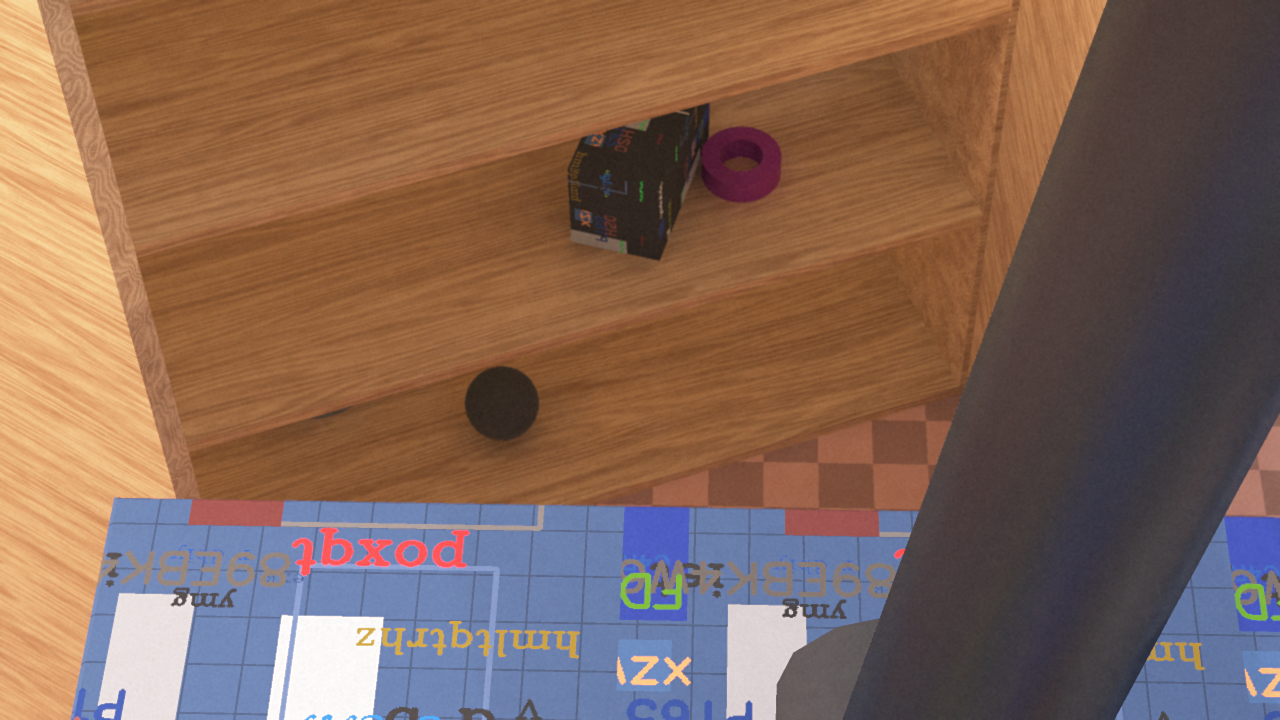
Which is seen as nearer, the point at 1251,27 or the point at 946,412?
the point at 1251,27

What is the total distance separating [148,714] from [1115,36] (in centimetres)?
53.7

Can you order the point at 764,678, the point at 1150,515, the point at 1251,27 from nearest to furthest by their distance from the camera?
the point at 1251,27 < the point at 1150,515 < the point at 764,678

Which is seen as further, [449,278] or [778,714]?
[449,278]

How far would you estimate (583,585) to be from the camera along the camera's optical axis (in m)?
0.91

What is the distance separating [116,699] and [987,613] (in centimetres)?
42.4

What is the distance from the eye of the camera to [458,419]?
6.492 feet

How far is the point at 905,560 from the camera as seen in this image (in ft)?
1.92

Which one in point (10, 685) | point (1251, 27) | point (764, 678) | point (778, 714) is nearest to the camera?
point (1251, 27)

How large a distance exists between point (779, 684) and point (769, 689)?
0.17 metres

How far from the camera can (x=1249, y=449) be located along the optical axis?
0.51 meters

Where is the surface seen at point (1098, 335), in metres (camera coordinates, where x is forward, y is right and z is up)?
(0.477, 0.087, 0.005)

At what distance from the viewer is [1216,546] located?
0.91 m

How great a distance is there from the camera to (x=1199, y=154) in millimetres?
434

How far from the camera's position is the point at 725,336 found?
6.648 feet

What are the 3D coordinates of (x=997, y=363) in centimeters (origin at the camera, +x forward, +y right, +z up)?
(51.2, 7.3, -0.1)

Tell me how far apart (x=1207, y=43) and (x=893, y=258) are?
1.65 meters

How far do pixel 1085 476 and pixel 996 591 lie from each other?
51 mm

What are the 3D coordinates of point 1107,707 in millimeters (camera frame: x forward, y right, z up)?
(586, 109, -81)

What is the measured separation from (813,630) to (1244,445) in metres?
0.40

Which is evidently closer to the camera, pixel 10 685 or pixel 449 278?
pixel 10 685

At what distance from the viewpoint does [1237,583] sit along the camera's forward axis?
2.965ft

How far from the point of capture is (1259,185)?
0.43 meters
